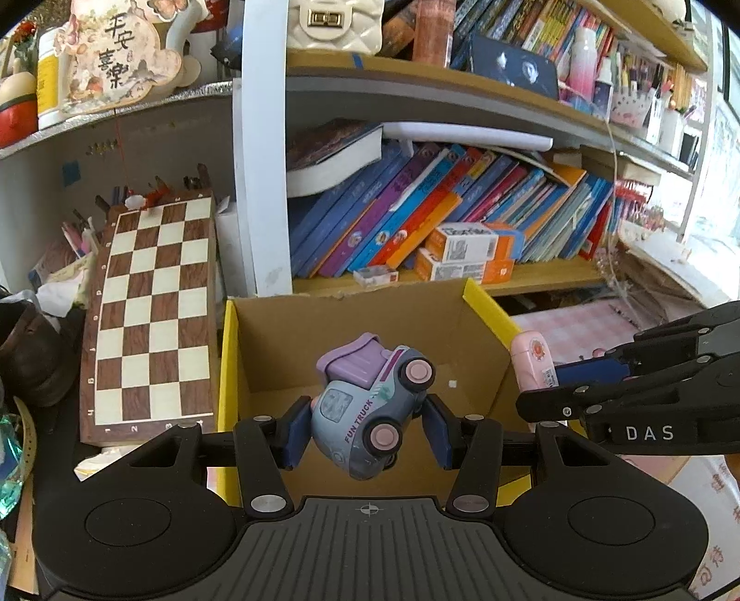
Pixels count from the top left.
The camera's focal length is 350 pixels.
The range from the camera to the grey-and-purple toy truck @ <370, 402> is 125 mm.
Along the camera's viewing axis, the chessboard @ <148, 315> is 286 mm out.
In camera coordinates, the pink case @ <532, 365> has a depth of 181 mm.
